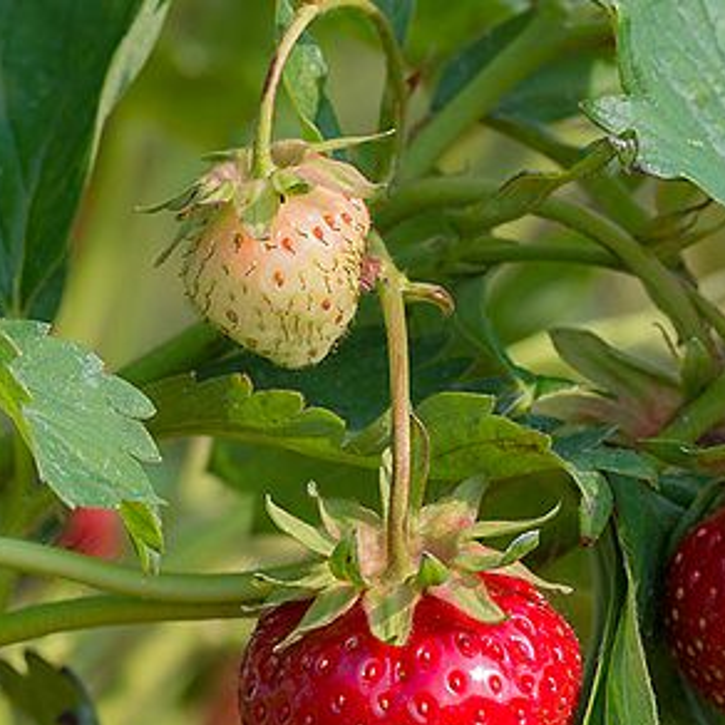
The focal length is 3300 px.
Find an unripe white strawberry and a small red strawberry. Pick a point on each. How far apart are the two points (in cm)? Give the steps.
Unripe white strawberry: at (279, 252), depth ≈ 31.9 cm
Small red strawberry: at (413, 688), depth ≈ 33.1 cm
Difference across the image ≈ 4.4 cm
Depth difference = 33.1 − 31.9 = 1.2 cm
Distance = √(difference across the image² + depth difference²) = √(4.4² + 1.2²) = 4.6 cm
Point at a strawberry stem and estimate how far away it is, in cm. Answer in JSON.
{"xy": [400, 420], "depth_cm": 32.0}
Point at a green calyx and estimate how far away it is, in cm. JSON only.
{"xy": [403, 574], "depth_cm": 33.1}
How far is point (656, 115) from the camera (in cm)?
33.9
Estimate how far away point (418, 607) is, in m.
0.33
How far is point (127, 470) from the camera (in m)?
0.31
